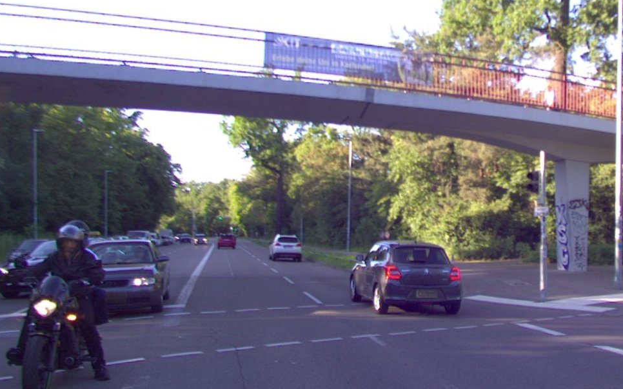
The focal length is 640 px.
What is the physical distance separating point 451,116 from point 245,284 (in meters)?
8.05

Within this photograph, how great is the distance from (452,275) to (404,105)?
9108 mm

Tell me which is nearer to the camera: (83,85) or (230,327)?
(230,327)

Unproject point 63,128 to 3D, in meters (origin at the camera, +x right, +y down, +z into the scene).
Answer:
(-22.18, -5.75, 63.84)

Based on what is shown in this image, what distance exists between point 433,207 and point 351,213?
18.8m

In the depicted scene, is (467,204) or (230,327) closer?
(230,327)

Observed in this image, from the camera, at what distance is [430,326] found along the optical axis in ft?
34.3

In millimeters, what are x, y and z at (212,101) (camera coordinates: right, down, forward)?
(-2762, -2590, 19493)

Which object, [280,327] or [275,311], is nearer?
[280,327]

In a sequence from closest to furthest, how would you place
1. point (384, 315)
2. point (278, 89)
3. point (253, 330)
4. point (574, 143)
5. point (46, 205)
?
point (253, 330) → point (384, 315) → point (278, 89) → point (574, 143) → point (46, 205)

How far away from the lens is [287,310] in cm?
1247

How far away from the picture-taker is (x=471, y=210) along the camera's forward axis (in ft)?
102

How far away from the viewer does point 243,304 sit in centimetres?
1364

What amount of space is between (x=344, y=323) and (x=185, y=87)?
1003 centimetres

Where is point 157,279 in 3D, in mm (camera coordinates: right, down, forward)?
(-2789, 1535, 12490)

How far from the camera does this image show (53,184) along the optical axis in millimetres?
61752

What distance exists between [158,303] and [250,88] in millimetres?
7582

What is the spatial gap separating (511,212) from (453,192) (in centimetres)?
317

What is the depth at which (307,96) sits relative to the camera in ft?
62.1

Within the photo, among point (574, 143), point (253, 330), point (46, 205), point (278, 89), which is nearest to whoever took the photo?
point (253, 330)

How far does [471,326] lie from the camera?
1026 cm

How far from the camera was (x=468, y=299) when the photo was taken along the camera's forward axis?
1108 cm

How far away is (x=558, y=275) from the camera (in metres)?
18.8
